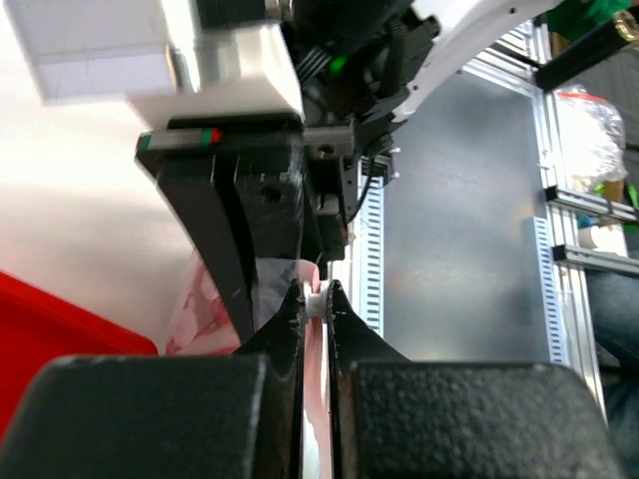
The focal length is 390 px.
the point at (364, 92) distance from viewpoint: 0.25 m
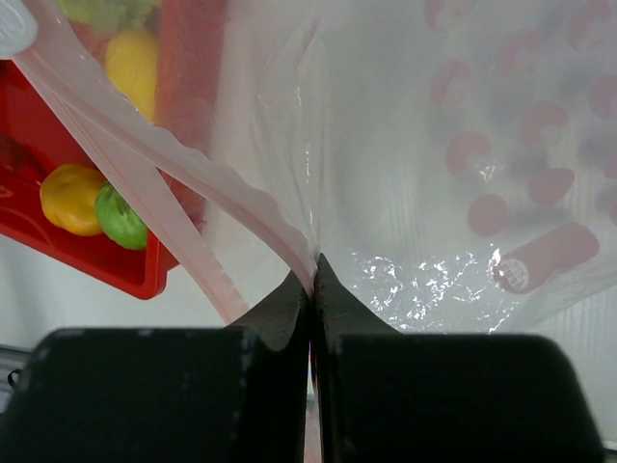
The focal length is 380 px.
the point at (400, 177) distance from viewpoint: 0.32 m
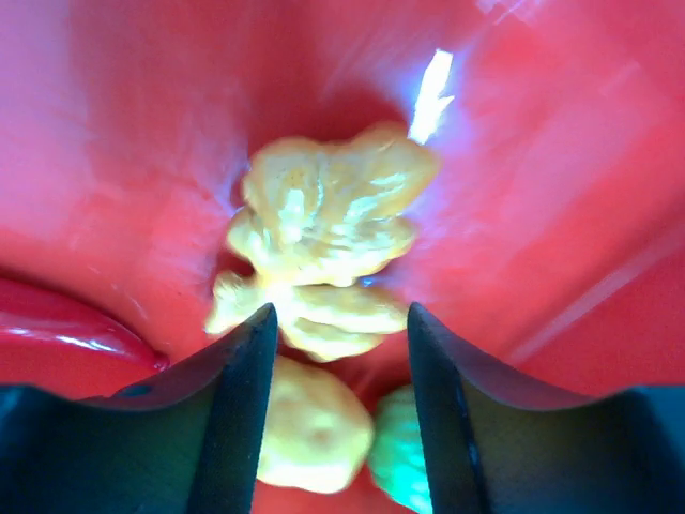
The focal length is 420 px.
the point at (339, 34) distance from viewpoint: 0.15 m
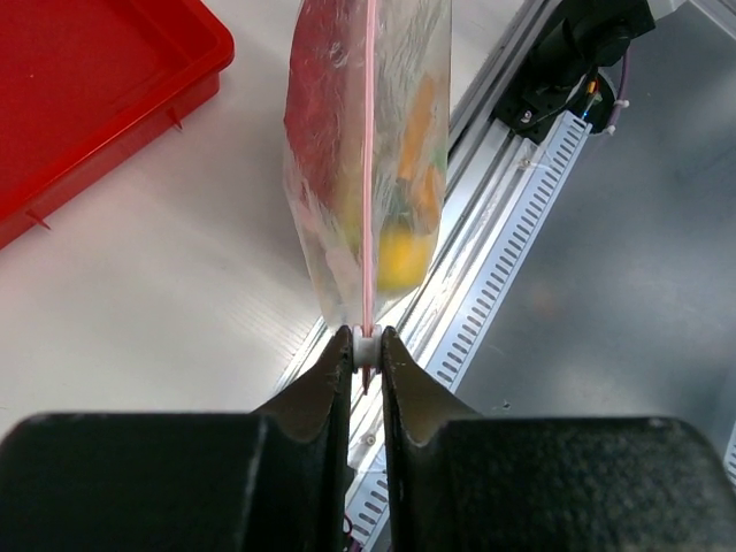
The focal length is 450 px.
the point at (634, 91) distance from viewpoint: 0.58 m
